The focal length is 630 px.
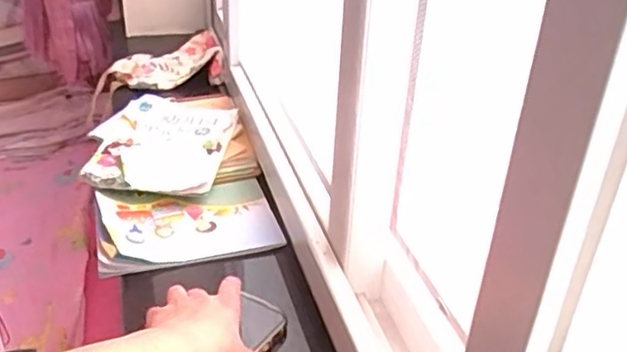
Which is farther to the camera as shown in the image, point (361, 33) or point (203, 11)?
point (203, 11)

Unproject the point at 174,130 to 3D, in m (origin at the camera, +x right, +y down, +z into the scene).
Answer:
(-0.198, -0.064, 0.899)

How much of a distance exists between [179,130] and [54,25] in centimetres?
71.9

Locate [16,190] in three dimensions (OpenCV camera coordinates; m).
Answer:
(-0.679, 0.033, 1.450)

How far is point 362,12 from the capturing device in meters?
0.489

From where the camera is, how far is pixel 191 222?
77.0cm

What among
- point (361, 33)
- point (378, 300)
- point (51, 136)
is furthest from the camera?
point (51, 136)

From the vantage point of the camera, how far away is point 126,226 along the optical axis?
2.446 ft

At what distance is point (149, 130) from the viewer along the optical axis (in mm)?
904

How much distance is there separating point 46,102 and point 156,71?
0.573m

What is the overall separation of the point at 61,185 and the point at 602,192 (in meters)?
1.358

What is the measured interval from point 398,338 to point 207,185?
1.028 ft

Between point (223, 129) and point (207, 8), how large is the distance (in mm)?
511

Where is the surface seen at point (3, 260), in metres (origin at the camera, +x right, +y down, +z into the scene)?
(-0.656, 0.180, 1.343)

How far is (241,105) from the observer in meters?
0.959

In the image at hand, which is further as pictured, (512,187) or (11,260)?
(11,260)

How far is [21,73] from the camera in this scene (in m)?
1.631

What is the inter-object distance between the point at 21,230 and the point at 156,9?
559 millimetres

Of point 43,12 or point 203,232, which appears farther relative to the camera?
point 43,12

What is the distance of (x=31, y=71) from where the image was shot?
1.611 metres

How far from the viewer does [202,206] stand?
0.789 metres

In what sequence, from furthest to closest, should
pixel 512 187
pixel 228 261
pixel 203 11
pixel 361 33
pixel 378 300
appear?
pixel 203 11, pixel 228 261, pixel 378 300, pixel 361 33, pixel 512 187

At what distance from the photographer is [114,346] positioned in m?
0.434
